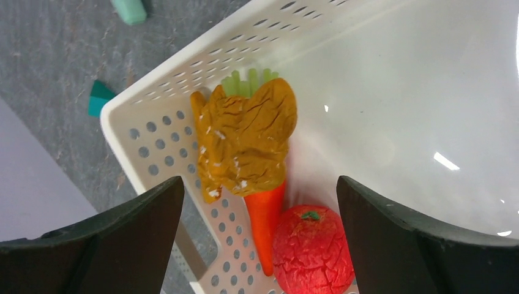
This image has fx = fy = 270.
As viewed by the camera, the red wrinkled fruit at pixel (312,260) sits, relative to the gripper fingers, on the right.
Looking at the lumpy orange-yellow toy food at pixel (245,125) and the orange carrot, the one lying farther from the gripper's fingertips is the orange carrot.
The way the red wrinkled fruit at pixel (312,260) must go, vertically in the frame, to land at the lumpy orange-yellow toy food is up.
